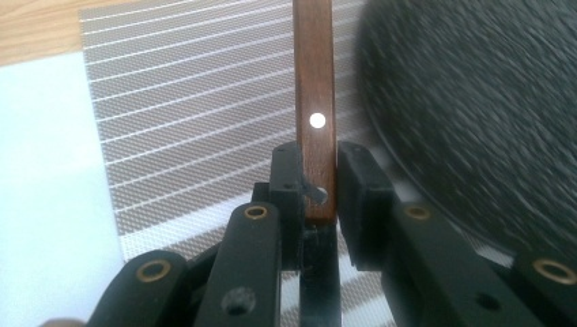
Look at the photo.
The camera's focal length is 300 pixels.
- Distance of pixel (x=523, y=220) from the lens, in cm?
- 13.9 cm
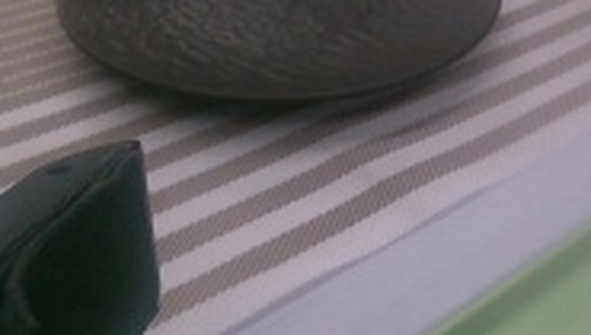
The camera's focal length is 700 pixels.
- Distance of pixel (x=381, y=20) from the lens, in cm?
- 33.5 cm
